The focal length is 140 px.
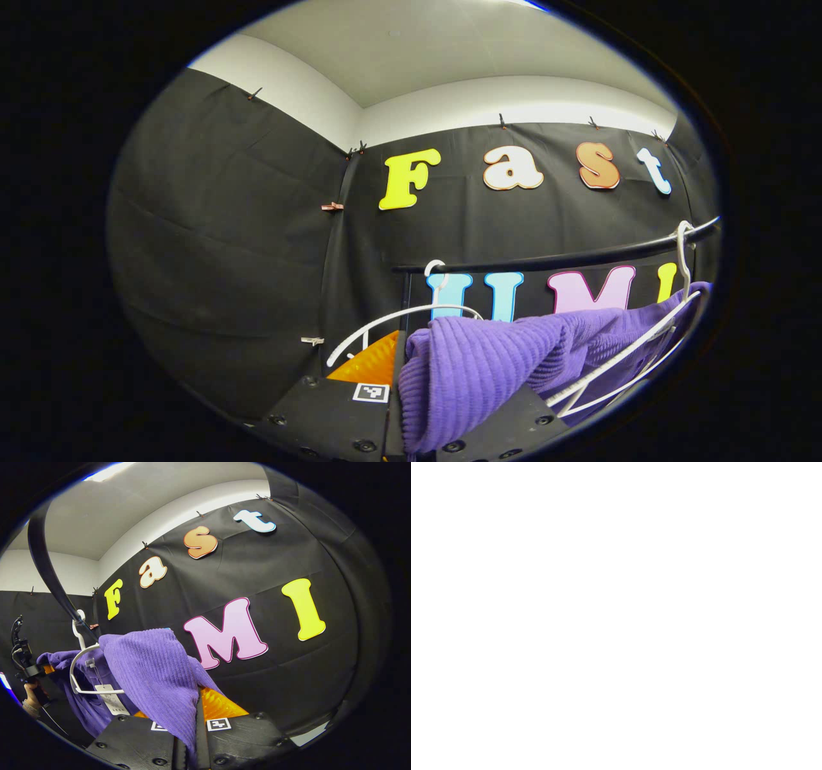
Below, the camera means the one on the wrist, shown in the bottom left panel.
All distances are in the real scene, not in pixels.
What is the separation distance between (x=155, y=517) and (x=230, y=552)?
1.52 metres

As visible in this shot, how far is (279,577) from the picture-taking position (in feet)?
1.77

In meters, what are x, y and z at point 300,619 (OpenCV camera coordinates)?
(0.410, 0.012, 0.483)

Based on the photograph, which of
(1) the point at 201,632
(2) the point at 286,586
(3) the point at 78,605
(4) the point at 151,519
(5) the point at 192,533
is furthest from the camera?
(4) the point at 151,519

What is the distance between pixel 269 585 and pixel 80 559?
8.492ft

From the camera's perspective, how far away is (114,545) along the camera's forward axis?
61.63 inches

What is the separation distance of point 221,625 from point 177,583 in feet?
1.20

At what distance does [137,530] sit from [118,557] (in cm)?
53.2

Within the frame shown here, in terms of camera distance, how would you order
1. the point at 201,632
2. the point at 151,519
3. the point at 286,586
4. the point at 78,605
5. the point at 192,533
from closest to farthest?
1. the point at 286,586
2. the point at 201,632
3. the point at 192,533
4. the point at 78,605
5. the point at 151,519

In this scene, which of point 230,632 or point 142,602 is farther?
point 142,602

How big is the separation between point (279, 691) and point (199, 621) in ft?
1.82

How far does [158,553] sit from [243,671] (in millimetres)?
957

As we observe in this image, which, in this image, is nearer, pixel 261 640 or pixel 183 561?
pixel 261 640

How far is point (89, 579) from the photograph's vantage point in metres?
1.40

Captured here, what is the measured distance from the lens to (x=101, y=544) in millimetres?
1497

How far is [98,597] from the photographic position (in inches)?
41.65

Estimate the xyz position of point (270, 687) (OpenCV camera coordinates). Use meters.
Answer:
(0.312, 0.361, 0.497)

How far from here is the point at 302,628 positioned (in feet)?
1.56

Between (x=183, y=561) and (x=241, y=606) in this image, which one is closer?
(x=241, y=606)

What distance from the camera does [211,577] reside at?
663 millimetres

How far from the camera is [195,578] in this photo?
2.284 feet

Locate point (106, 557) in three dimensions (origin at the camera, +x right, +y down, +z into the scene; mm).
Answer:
(-1539, -1106, 1582)

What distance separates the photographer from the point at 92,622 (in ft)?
3.20
